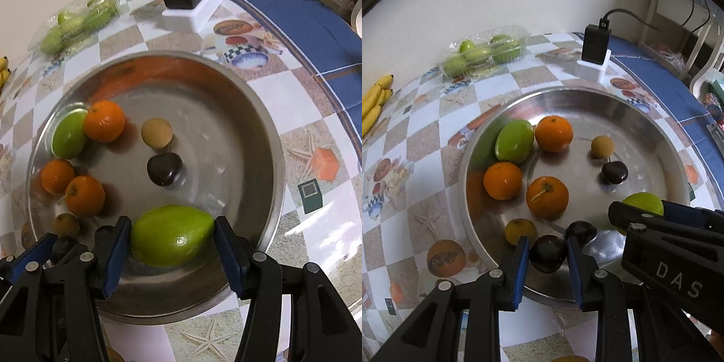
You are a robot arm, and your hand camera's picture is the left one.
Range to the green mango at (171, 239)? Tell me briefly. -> Looks like 9.9 cm.
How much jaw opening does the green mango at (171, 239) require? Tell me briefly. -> About 4.8 cm across.
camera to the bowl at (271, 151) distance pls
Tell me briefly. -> 10.8 cm, roughly.
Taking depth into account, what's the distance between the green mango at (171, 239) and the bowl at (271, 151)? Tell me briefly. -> 8.1 cm
